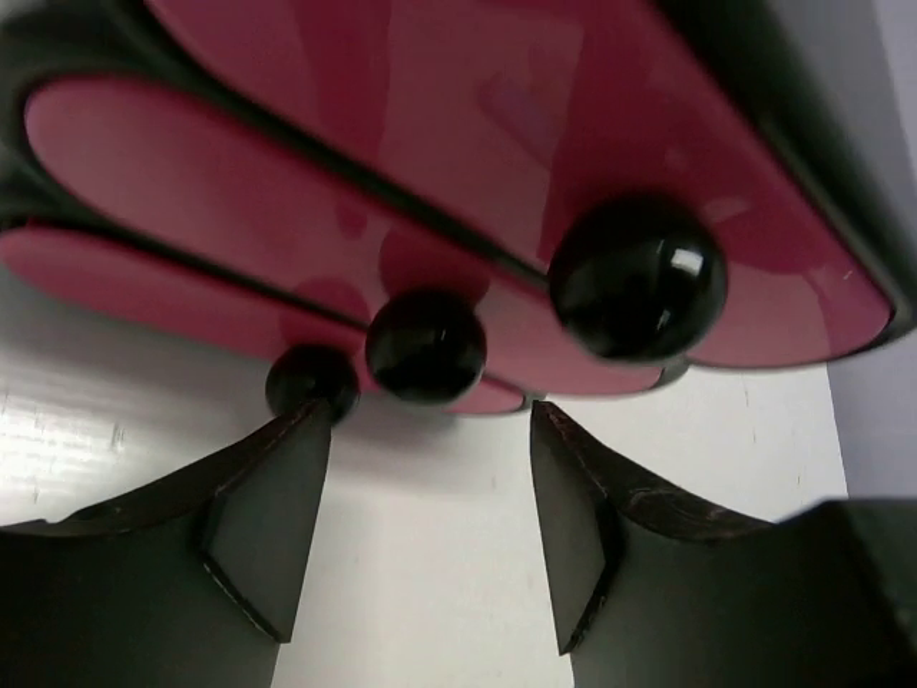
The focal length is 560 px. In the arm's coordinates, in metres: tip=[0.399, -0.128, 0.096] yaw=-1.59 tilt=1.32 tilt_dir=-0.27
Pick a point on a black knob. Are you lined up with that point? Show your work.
Black knob: pixel (638, 268)
Spot straight below the gripper: (427, 412)
Error right in the picture: about -0.016 m (as if seen from straight overhead; perspective puts the point's pixel right of the landing spot)
Error up in the picture: about 0.010 m
Picture right, in the arm's axes = (cos(yaw), sin(yaw)) = (cos(-1.59), sin(-1.59)) = (-0.019, -1.000)
Picture up, in the arm's axes = (-sin(yaw), cos(yaw)) = (1.000, -0.019)
Move = error right * picture right + error up * picture up = -0.016 * (-0.019, -1.000) + 0.010 * (1.000, -0.019) = (0.010, 0.016) m
Target = tip + move = (0.399, -0.128) + (0.010, 0.016) = (0.409, -0.112) m
Length of the move = sqrt(0.010^2 + 0.016^2) = 0.019 m
Lined up (within 0.02 m)? 0.019 < 0.02, so yes
